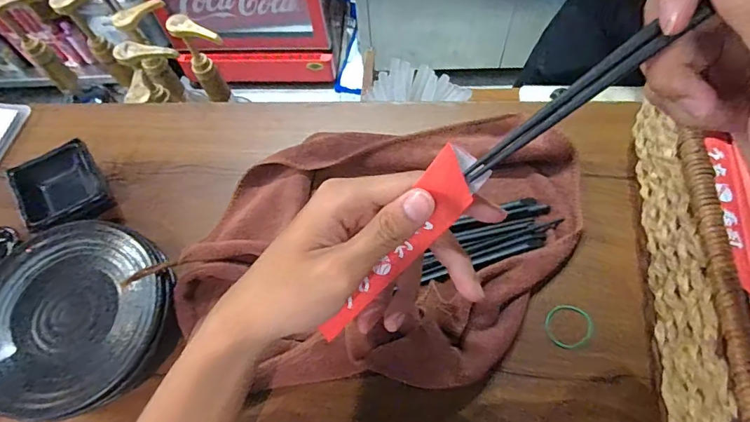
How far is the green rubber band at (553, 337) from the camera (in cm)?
35.9
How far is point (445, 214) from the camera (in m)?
0.263
